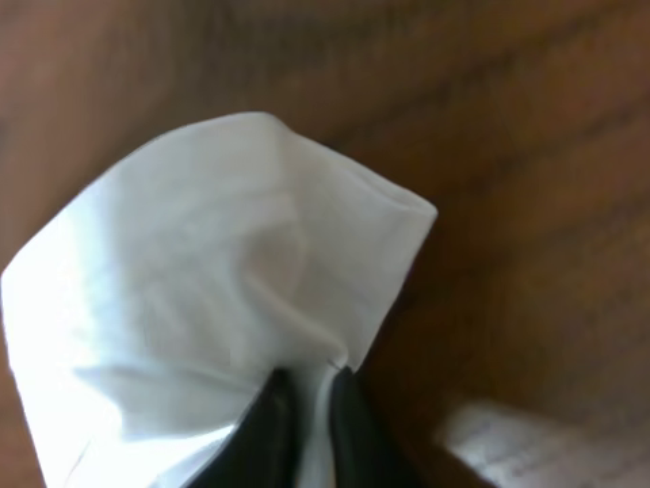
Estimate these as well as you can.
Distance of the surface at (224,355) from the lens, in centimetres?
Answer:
approximately 9.6 cm
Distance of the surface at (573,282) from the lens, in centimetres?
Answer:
approximately 8.5 cm
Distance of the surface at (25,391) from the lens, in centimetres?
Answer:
approximately 11.5 cm
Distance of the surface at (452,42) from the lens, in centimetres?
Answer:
approximately 8.4 cm
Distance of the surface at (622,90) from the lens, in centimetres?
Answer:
approximately 7.9 cm
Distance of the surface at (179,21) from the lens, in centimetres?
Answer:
approximately 9.5 cm
